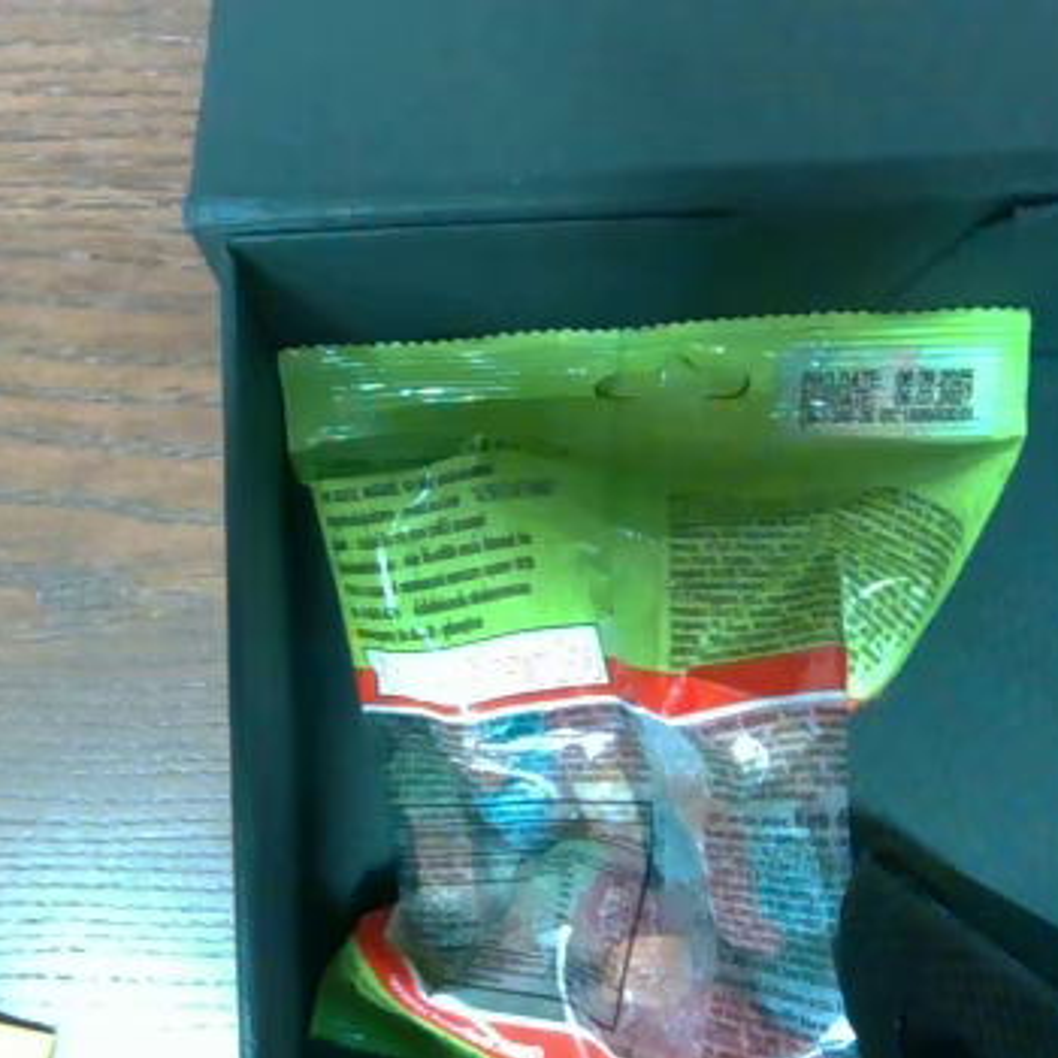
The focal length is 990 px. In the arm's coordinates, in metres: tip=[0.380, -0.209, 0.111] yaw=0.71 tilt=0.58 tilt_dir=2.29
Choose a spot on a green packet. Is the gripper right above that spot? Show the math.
Green packet: at (654, 515)
Where the gripper would land: (380, 778)
Error right in the image ≈ 0.049 m
Error up in the image ≈ 0.050 m
Image right, in the arm's axes = (cos(yaw), sin(yaw)) = (cos(0.71), sin(0.71)) = (0.758, 0.652)
Image up, in the arm's axes = (-sin(yaw), cos(yaw)) = (-0.652, 0.758)
Move = error right * image right + error up * image up = 0.049 * (0.758, 0.652) + 0.050 * (-0.652, 0.758) = (0.005, 0.070) m
Target = tip + move = (0.380, -0.209) + (0.005, 0.070) = (0.385, -0.139) m
Length of the move = sqrt(0.005^2 + 0.070^2) = 0.070 m
Lined up (within 0.02 m)? 0.070 >= 0.02, so no
